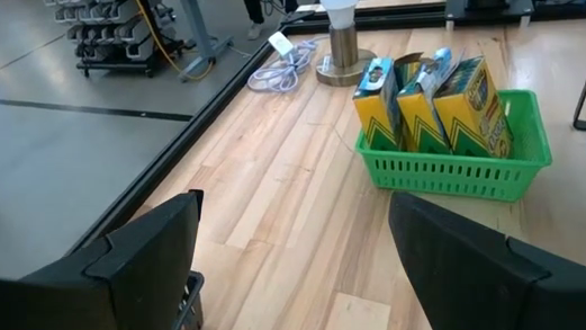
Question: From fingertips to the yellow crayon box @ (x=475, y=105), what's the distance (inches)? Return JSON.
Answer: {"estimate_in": 10.6}

